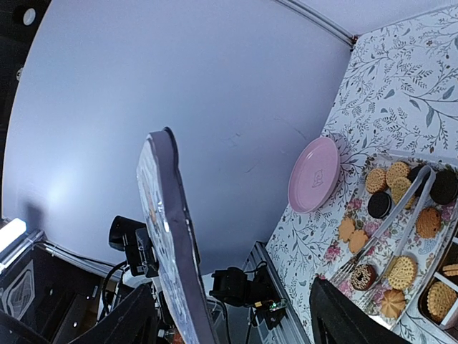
If a perception system reported the brown cookie at (x=428, y=221)'s side relative to the gripper in the camera view without error, which side would it report, left or right?

right

To set a cup down as far from the brown cookie at (x=428, y=221) as possible, which side of the image should it go on, left or right?

left

Would the test x > width / 2 evaluate to true for the black cookie at (x=379, y=206)?

yes

